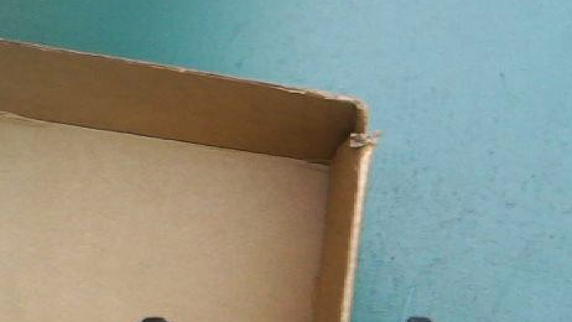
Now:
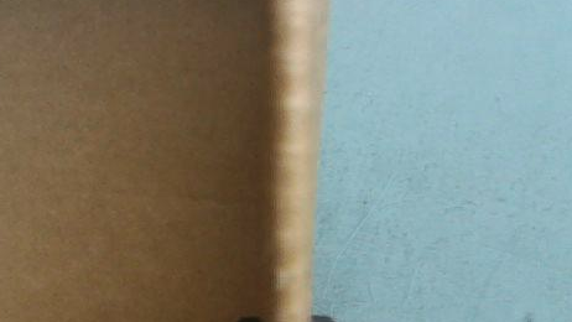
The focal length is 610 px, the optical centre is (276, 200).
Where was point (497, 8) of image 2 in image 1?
out of view
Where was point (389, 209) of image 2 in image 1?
[372, 229]
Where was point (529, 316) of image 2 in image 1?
out of view
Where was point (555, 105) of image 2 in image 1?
out of view
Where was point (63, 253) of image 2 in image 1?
out of view
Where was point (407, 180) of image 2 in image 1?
[393, 190]
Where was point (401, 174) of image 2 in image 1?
[385, 183]
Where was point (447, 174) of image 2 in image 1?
[441, 178]
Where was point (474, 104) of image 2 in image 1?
[473, 85]
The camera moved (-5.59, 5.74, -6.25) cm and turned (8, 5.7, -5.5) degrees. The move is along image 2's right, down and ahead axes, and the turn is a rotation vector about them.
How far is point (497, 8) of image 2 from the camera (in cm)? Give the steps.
Same point in image 1: out of view, so can't triangulate
Depth by eye: about 42.6 cm
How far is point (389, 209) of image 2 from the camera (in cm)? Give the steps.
Same point in image 1: (372, 229)
Lens distortion: small
Without the rotation = (372, 229) rotated by (-8, -5.7, 5.5) degrees = (304, 321)
Disparity in y = 321 - 209 = 112 px
Pixels from centre = 321 - 200 = 121 px
Depth = (focal length * move down - pixels from centre * move ahead) / disparity = (610 * 5.74 - 121 * (-6.25)) / 112 = (3501.4 - (-756.25)) / 112 = 4257.65 / 112 = 38.0 cm
